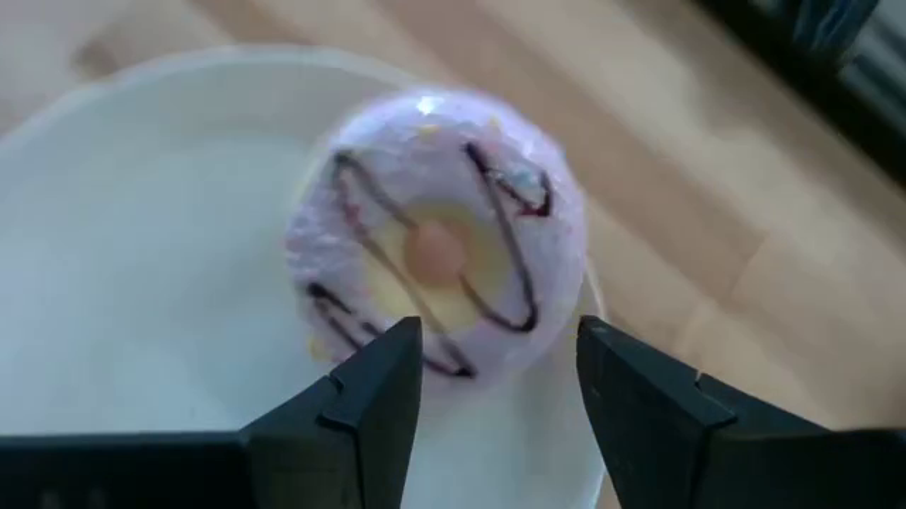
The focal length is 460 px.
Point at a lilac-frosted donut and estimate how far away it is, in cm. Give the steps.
Position in the image: (435, 160)
Edge pixels: (303, 197), (582, 275)
Size in the image = sqrt((582 - 303)^2 + (275 - 197)^2) = 290 px
Real size: about 7.9 cm
Depth = focal length * real size / size in the image = 460 * 7.9 / 290 = 12.5 cm
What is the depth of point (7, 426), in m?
0.127
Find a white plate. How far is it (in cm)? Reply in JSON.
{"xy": [152, 330], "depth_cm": 13.9}
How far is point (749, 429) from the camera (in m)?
0.057
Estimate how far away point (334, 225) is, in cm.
11.9
